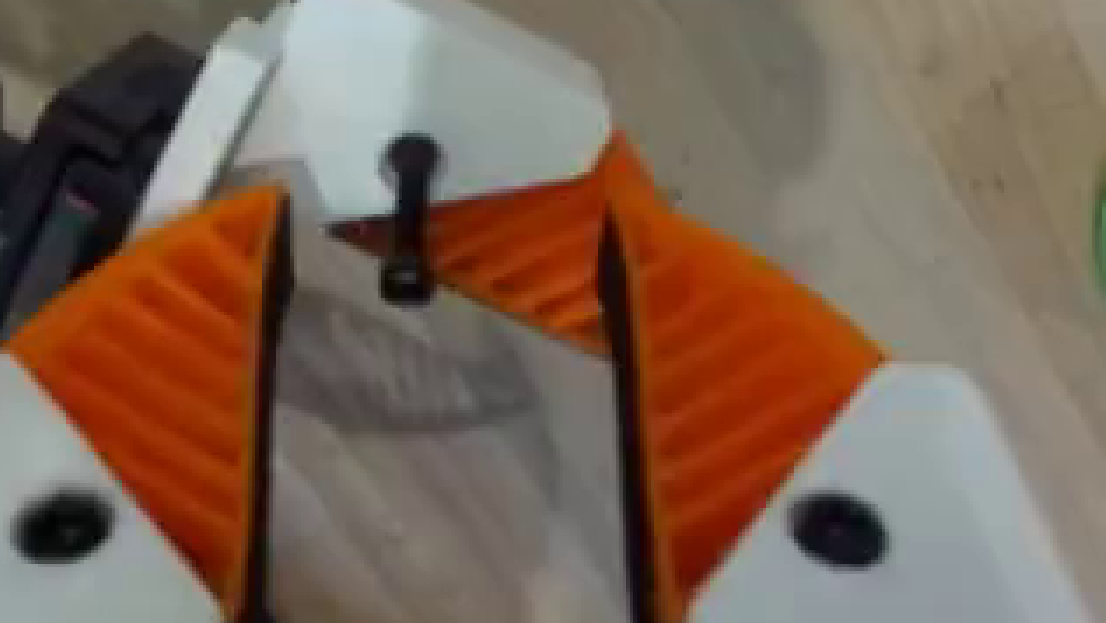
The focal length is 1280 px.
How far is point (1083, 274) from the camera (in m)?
0.380
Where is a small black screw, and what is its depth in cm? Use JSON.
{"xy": [411, 215], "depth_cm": 19.6}
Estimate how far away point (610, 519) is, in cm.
43.0
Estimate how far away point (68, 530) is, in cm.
12.2
